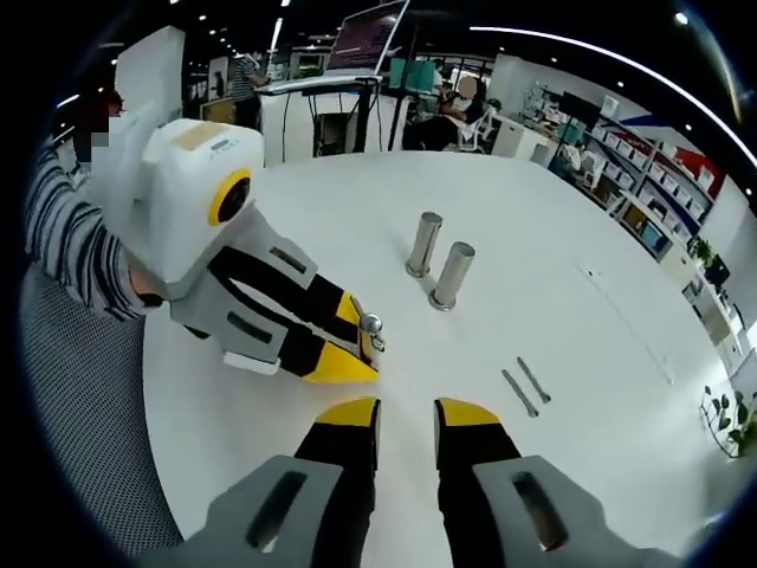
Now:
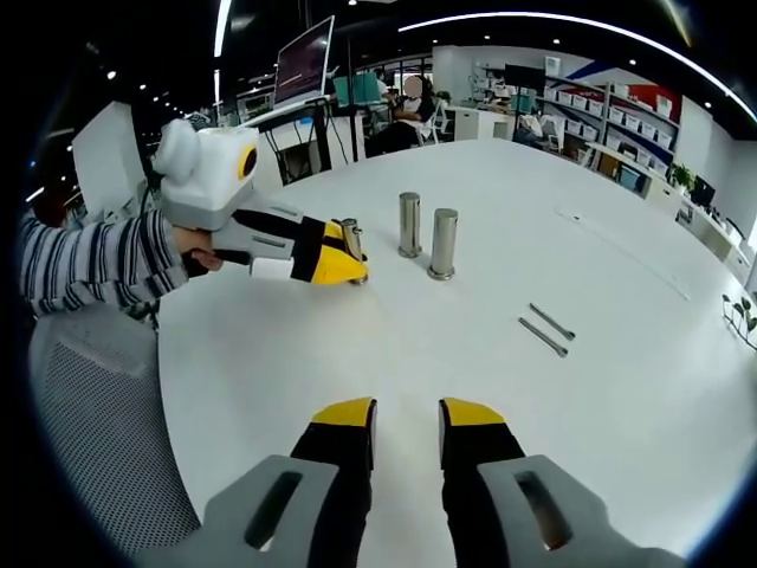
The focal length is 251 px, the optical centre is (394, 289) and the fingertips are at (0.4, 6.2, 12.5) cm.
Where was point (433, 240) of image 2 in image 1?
[443, 269]
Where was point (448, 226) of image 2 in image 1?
[462, 264]
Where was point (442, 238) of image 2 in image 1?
[453, 273]
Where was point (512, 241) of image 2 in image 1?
[521, 285]
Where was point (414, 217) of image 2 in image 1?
[431, 239]
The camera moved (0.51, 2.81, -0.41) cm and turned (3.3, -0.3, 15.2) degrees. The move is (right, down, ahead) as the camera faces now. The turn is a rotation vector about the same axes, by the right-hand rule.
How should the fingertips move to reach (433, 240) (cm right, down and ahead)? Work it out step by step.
Match in image 1: (443, 269)
Lens distortion: small
Without the rotation = (443, 269) rotated by (-3.3, 0.3, -15.2) degrees = (439, 271)
Parallax in y = 271 - 240 = 31 px
Pixels from centre = 271 - 289 = -18 px
Depth = (focal length × move down - pixels from centre × move ahead) / parallax = (251 × 2.81 - (-18) × (-0.41)) / 31 = (705.31 - 7.38) / 31 = 697.93 / 31 = 22.5 cm
Right of the camera = (x - centre x) × depth / focal length = (433 - 394) × 22.5 / 251 = 3.5 cm
Down from the camera = (y - centre y) × depth / focal length = (240 - 289) × 22.5 / 251 = -4.4 cm
Offset = (right, down, depth) - fingertips = (3.5, -4.4, 22.5) - (0.4, 6.2, 12.5) = (3.1, -10.6, 10.0) cm
Would closing now pinch that exact spot? no
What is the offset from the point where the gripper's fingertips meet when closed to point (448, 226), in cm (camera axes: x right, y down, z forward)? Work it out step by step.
Match in image 1: (462, 264)
Lens distortion: small
Without the rotation = (462, 264) rotated by (-3.3, 0.3, -15.2) degrees = (456, 261)
Parallax in y = 261 - 226 = 35 px
Pixels from centre = 261 - 289 = -28 px
Depth = (focal length × move down - pixels from centre × move ahead) / parallax = (251 × 2.81 - (-28) × (-0.41)) / 35 = (705.31 - 11.48) / 35 = 693.83 / 35 = 19.8 cm
Right of the camera ≈ 4.5 cm
Down from the camera ≈ -5.1 cm
Offset = (right, down, depth) - fingertips = (4.5, -5.1, 19.8) - (0.4, 6.2, 12.5) = (4.1, -11.3, 7.3) cm
Would closing now pinch that exact spot? no
